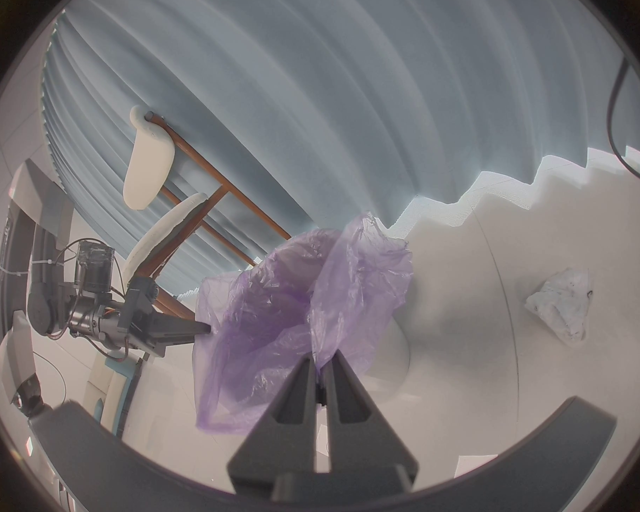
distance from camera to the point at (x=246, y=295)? 24.3 centimetres.
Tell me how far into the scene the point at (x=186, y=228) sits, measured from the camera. 51.1 centimetres.
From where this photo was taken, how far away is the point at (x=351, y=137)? 34.4 centimetres.
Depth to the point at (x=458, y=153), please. 30.7 centimetres.
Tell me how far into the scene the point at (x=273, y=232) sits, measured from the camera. 76.4 centimetres.
